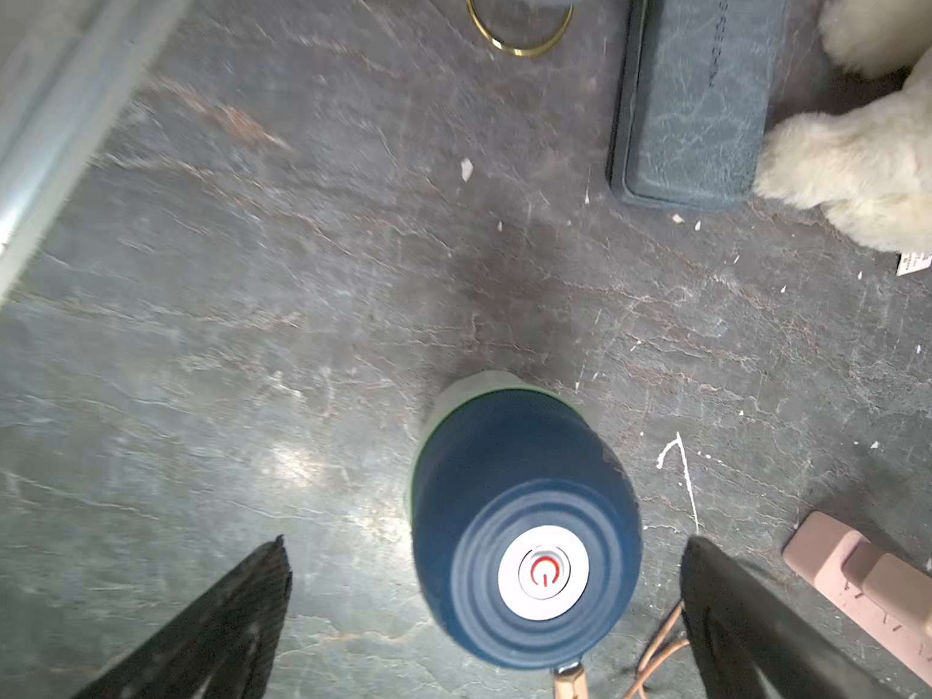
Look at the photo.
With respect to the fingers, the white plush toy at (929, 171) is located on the right.
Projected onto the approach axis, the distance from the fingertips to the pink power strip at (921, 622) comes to 3 inches.
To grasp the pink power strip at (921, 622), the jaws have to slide right.
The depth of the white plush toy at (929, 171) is 7 inches.
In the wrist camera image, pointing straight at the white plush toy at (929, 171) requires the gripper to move up.
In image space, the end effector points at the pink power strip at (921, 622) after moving down.
